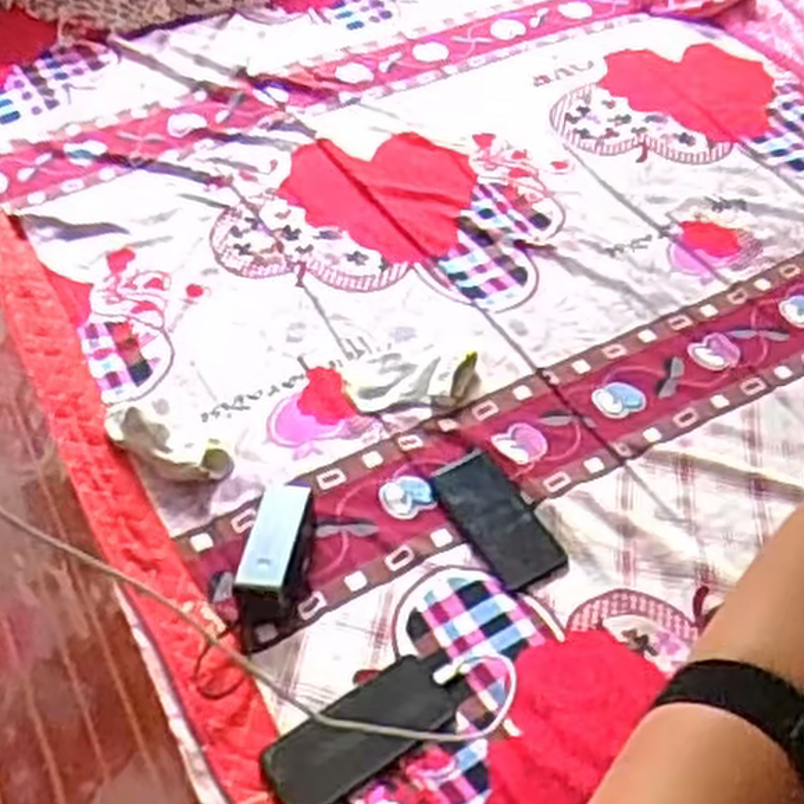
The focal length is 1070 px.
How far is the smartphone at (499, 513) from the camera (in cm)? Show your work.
Opposite edges: (451, 464), (542, 582)
Real size across the line of sight: about 15.9 cm
Size in the image = sqrt((542 - 451)^2 + (582 - 464)^2) = 149 px
Depth = focal length * real size / size in the image = 1070 * 15.9 / 149 = 114.2 cm
